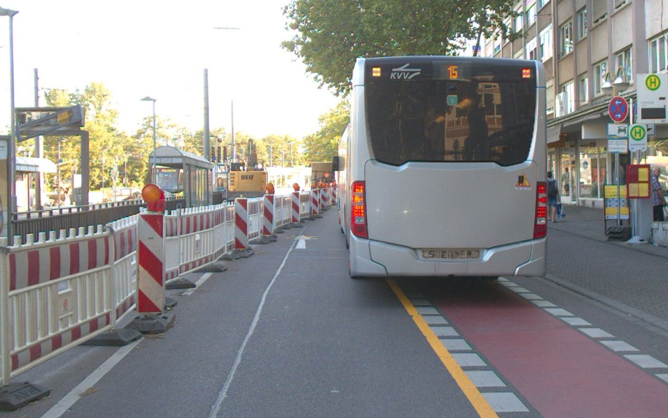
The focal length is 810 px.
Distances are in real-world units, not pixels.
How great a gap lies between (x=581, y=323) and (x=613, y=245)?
10188mm

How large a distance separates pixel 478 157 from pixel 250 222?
27.1 feet

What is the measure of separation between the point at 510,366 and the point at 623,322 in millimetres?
2667

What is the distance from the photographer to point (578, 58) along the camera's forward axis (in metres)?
36.5

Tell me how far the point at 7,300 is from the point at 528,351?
4.41 meters

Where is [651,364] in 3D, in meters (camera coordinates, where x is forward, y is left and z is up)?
(6.89, -2.73, -1.27)

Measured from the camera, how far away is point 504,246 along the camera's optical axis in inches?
386

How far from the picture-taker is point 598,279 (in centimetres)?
1271

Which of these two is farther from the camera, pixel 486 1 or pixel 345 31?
pixel 345 31

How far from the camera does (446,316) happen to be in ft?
31.2

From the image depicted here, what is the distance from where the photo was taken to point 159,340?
27.1 feet

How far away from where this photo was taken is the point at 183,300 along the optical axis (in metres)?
10.9

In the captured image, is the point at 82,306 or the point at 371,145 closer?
the point at 82,306

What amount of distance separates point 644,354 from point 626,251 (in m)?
10.4

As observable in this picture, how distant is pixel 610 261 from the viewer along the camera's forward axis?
15.1 meters

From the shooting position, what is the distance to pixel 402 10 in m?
32.5

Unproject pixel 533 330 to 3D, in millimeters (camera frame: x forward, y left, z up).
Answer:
(8403, -2083, -1207)

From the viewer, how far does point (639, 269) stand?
539 inches

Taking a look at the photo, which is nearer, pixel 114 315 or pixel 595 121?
pixel 114 315

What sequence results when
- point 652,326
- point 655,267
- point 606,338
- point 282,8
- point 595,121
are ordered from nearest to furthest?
point 606,338 < point 652,326 < point 655,267 < point 595,121 < point 282,8

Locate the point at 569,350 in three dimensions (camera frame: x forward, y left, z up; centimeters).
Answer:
(754, -220, -126)

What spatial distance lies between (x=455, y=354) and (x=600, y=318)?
2.83m

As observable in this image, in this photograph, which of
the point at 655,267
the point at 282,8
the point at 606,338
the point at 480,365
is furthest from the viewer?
the point at 282,8
